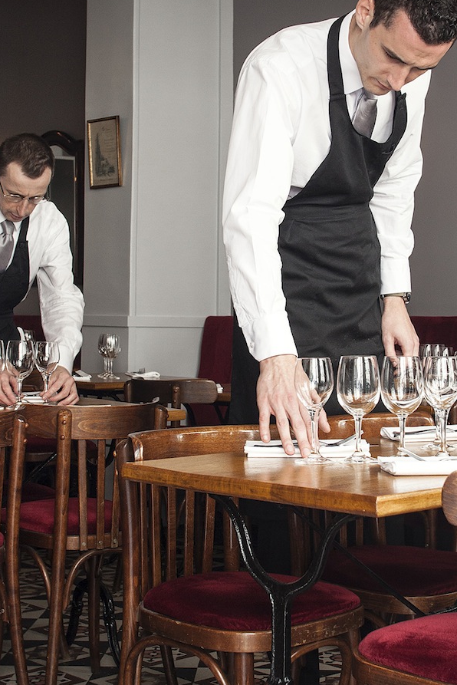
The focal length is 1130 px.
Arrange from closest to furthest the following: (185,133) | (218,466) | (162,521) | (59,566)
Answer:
(218,466), (59,566), (162,521), (185,133)

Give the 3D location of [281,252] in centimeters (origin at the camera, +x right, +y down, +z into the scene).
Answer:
(12, -20, 253)

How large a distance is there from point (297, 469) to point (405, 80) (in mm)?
959

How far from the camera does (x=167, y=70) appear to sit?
252 inches

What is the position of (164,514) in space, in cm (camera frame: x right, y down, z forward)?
(-28, 77, 513)

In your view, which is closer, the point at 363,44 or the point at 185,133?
the point at 363,44

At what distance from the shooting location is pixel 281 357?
2.07 m

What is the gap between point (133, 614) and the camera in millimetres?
2213

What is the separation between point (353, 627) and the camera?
2.22 metres

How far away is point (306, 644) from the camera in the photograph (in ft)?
6.88

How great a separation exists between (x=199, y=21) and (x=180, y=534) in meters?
3.42

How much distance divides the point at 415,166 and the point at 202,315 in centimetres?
385

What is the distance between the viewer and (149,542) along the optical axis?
2411 mm

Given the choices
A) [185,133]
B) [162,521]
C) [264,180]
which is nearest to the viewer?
[264,180]

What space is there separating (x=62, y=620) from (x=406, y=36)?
1785mm

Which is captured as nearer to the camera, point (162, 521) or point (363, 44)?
point (363, 44)

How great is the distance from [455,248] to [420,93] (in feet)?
9.07

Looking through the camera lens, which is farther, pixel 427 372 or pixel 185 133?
pixel 185 133

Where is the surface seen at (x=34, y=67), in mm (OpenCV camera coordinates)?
(-1411, -2002, 8202)

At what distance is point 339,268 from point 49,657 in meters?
1.32

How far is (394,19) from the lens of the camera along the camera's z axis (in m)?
2.26

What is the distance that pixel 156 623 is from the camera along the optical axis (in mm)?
2148

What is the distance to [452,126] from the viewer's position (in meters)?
5.40
